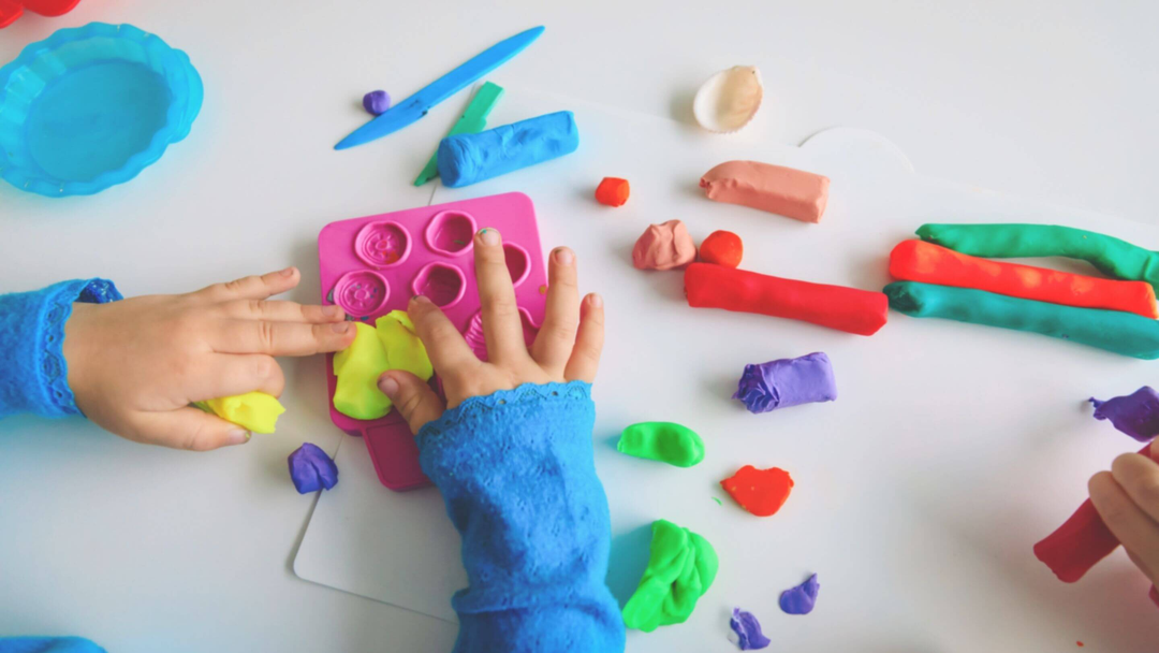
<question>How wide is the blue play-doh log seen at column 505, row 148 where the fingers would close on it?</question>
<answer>19 millimeters</answer>
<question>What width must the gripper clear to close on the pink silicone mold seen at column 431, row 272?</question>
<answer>96 millimeters</answer>
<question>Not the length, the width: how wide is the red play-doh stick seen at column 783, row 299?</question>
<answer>15 millimeters</answer>
